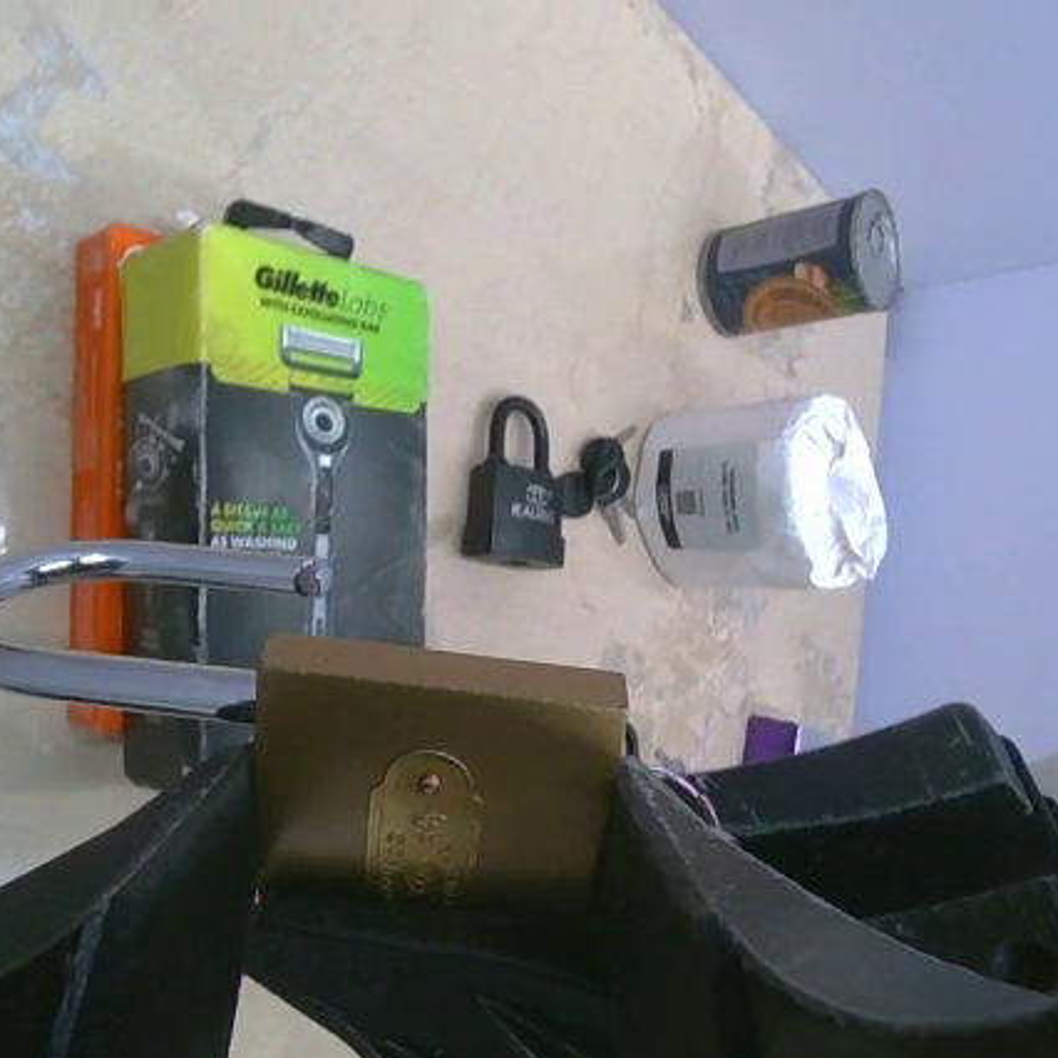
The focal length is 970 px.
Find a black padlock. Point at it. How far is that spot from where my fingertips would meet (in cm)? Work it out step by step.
Where the fingertips would meet: at (429, 764), depth ≈ 14.8 cm
Black padlock: at (512, 510), depth ≈ 48.4 cm
Ahead = object depth - fingertip depth = 48.4 - 14.8 = 33.6 cm
Right of the fingertips ≈ 2.3 cm
Down from the fingertips ≈ -7.1 cm
Total distance = √(ahead² + right² + down²) = √(33.6² + 2.3² + (-7.1)²) = 34.4 cm
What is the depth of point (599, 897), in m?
0.140
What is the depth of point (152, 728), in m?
0.319
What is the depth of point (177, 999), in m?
0.102
